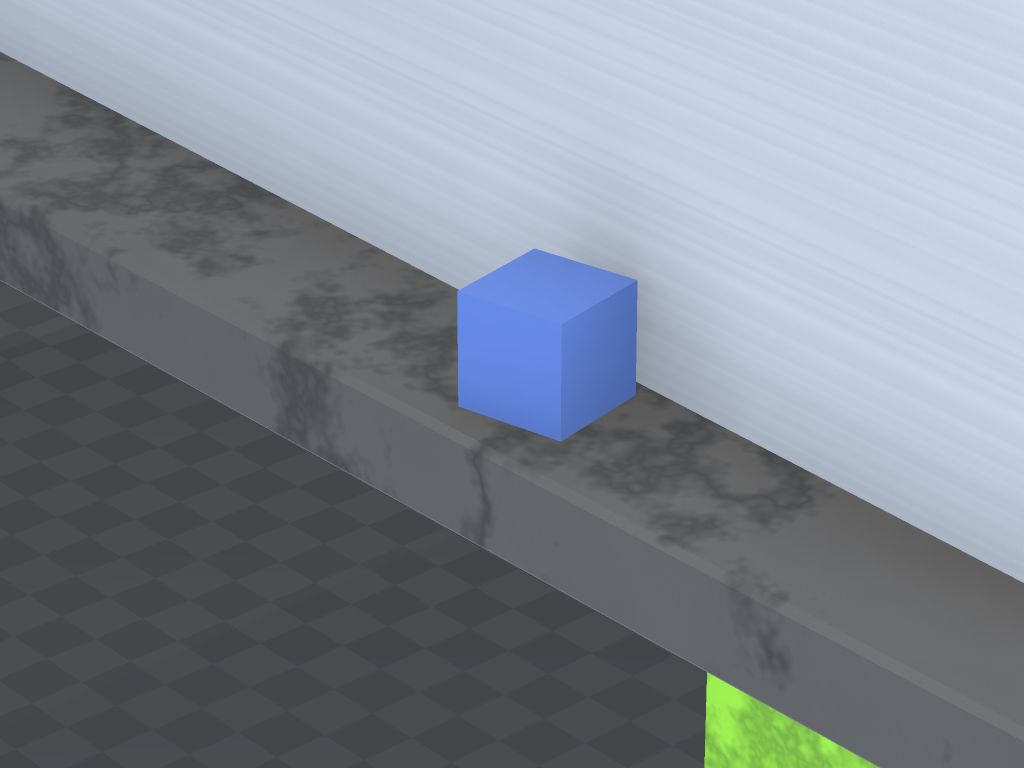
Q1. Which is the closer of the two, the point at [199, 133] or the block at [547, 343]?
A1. the block at [547, 343]

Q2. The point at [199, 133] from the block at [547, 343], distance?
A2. 211 mm

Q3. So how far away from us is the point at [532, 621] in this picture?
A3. 2277 mm

